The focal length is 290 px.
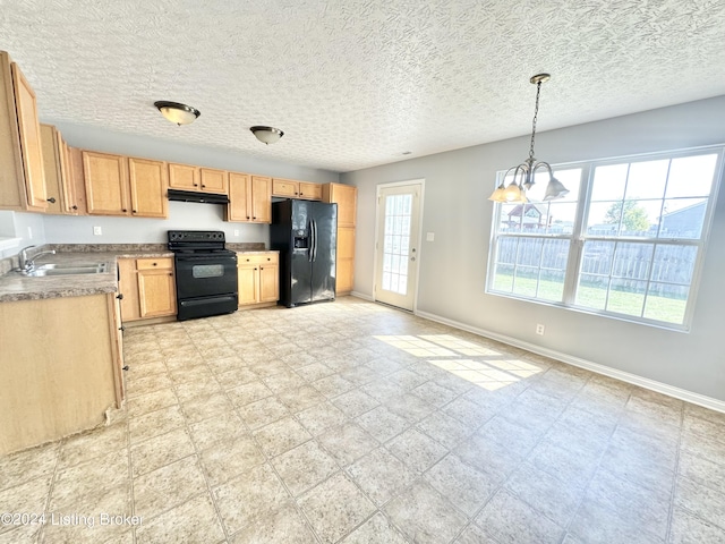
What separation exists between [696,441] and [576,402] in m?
0.66

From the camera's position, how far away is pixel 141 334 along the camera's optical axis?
3.51 meters

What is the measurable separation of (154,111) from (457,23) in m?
2.96

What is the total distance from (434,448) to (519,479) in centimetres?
47

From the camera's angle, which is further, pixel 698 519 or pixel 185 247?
pixel 185 247

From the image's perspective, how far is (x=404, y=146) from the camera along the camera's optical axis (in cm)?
393

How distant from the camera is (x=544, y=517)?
142 cm

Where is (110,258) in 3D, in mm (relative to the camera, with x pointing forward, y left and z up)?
(3170, 2714, 140)

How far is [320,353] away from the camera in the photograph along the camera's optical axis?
315cm

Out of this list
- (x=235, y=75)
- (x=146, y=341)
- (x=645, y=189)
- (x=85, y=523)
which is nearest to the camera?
(x=85, y=523)

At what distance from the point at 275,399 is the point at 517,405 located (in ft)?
6.24

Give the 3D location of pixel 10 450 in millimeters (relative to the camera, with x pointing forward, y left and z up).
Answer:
(1717, 2051, -1041)

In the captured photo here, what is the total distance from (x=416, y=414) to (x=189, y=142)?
438 cm

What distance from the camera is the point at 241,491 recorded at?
4.91ft

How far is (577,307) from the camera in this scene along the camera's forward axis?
3.09 metres

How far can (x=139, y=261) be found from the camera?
366 centimetres

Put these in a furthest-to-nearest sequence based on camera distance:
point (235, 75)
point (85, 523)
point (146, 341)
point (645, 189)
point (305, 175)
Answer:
point (305, 175) > point (146, 341) > point (645, 189) > point (235, 75) > point (85, 523)

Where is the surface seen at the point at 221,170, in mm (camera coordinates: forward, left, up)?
(4320, 2070, 1488)

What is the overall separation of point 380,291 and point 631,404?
3573 mm

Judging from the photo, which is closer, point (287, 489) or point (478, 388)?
point (287, 489)

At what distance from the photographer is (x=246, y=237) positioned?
5.02m

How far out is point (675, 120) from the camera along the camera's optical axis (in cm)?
245

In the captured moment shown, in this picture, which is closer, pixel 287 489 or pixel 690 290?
pixel 287 489
